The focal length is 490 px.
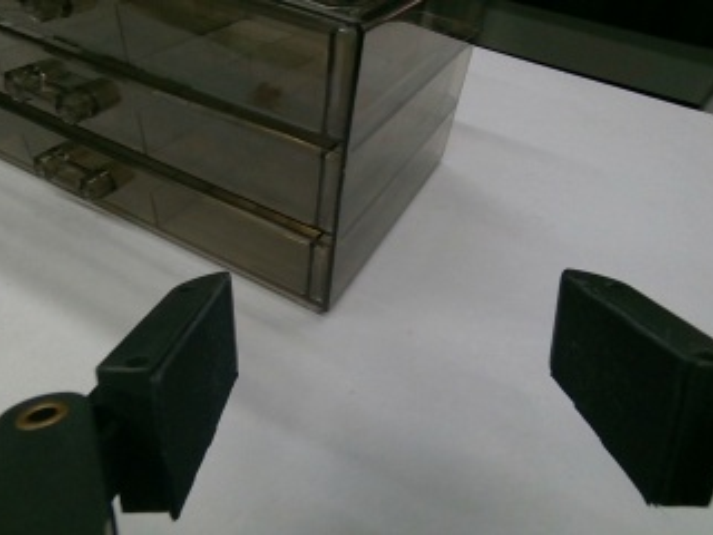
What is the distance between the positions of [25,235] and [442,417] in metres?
0.18

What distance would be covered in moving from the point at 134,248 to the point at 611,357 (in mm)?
177

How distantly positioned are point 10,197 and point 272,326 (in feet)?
0.44

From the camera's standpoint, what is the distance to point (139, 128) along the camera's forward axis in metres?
0.17

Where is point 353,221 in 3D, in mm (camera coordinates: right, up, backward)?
(-1, 15, -164)

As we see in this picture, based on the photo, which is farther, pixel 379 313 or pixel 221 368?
pixel 379 313

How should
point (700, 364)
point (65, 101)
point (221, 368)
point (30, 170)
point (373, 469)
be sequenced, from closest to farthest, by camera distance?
point (700, 364) < point (221, 368) < point (373, 469) < point (65, 101) < point (30, 170)

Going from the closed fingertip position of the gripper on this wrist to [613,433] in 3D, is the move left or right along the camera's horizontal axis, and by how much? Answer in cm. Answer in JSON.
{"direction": "right", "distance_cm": 3.5}

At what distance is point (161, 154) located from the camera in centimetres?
17.3

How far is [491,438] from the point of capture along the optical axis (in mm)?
156

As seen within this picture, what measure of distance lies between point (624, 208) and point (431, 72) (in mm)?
148

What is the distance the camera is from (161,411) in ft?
0.21

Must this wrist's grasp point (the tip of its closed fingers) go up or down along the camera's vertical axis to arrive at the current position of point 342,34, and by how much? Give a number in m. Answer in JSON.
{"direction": "up", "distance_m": 0.061}

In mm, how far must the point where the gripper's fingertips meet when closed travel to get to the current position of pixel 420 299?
84

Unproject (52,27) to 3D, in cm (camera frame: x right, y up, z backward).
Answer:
(-10.1, 8.0, -15.9)

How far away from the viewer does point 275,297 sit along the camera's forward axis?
0.612 ft

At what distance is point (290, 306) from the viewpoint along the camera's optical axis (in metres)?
0.18

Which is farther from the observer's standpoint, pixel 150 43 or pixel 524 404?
pixel 524 404

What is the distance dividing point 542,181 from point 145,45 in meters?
0.21

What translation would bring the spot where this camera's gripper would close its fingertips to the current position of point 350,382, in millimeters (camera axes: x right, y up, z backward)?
(-10, -33, -52)

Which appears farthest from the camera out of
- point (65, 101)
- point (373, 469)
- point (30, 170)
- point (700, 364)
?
point (30, 170)

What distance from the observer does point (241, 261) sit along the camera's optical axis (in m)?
0.19

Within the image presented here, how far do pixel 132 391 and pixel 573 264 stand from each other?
205mm

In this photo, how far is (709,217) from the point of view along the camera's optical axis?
26.3 cm

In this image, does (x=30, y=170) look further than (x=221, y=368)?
Yes

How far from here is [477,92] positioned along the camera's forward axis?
34.4 centimetres

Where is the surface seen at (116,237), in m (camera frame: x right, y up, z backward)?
(-0.099, 0.012, -0.199)
